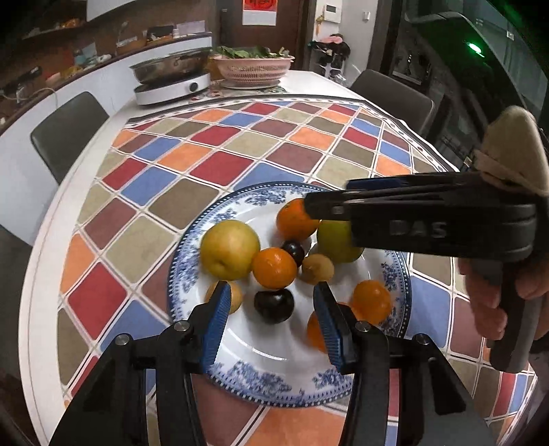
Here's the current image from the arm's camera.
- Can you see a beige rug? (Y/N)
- N
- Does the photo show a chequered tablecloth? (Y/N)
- Y
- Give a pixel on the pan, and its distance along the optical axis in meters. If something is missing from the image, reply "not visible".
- (172, 65), 0.38 m
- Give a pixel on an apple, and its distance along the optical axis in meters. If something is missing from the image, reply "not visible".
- (335, 242), 0.17 m
